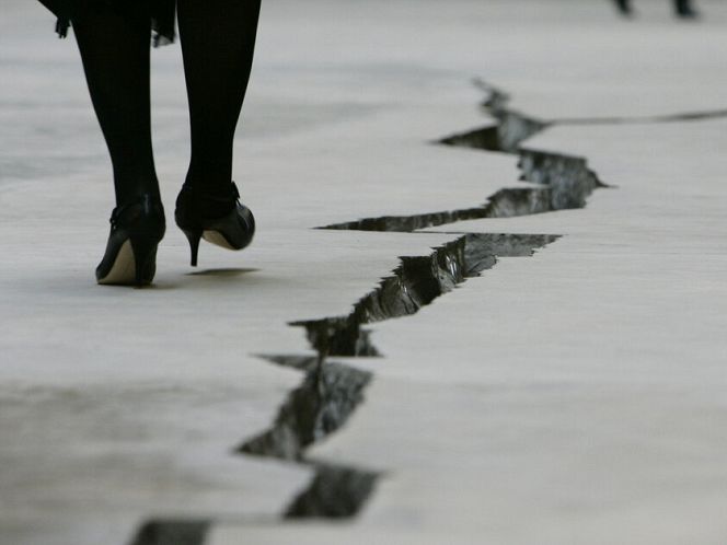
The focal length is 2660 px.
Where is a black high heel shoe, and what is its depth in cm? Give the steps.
Position in the image: (133, 243)
Endpoints: (117, 283), (150, 196)
Span in pixels = sqrt((150 - 117)^2 + (283 - 196)^2) = 93 px
Physical span: about 13.5 cm
Distance = focal length * physical span / span in pixels = 2660 * 13.5 / 93 = 386.1 cm
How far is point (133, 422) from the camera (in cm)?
301.3
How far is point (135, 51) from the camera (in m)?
3.893
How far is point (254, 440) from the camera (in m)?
2.949
